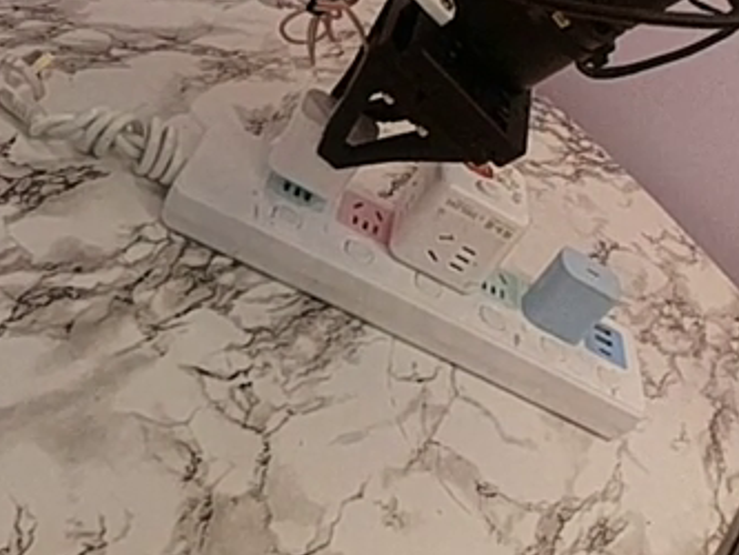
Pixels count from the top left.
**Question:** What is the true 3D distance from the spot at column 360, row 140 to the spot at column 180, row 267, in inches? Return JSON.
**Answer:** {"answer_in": 4.4}

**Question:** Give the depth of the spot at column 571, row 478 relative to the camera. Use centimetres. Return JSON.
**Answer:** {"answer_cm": 40.1}

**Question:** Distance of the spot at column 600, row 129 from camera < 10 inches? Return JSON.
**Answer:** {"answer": false}

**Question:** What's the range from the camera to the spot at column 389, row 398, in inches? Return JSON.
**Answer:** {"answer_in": 14.8}

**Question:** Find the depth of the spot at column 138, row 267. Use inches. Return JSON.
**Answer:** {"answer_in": 14.1}

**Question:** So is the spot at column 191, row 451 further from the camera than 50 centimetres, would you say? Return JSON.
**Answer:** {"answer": false}

